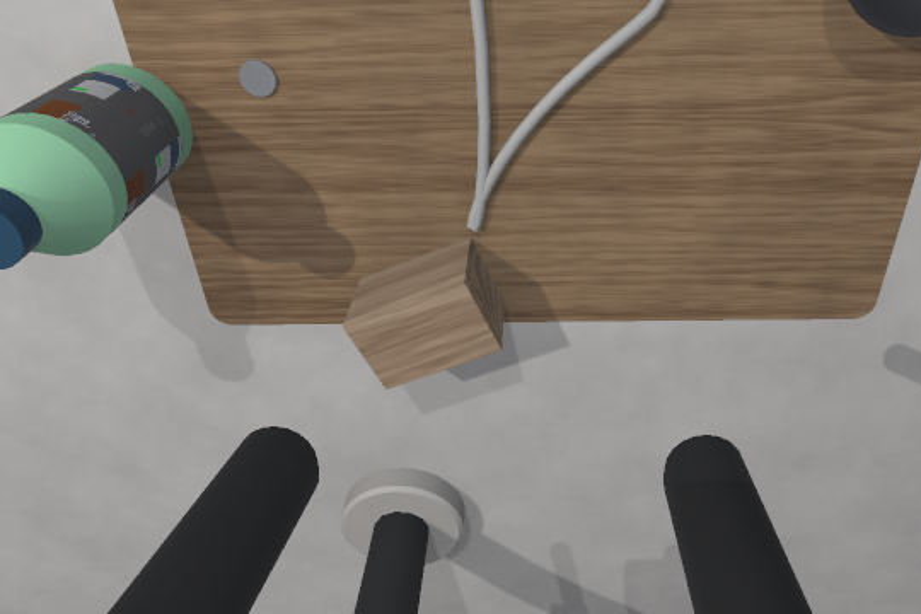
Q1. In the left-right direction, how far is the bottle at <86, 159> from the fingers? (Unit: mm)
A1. Should be 182 millimeters left.

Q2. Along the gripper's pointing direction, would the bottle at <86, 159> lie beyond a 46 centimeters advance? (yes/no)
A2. no

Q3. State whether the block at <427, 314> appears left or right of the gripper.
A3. Going by the photo, left.

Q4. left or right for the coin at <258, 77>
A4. Easy: left.

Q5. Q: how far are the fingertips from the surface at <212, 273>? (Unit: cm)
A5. 36.0 centimeters in a straight line.

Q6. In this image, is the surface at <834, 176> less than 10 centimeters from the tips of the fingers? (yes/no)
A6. no

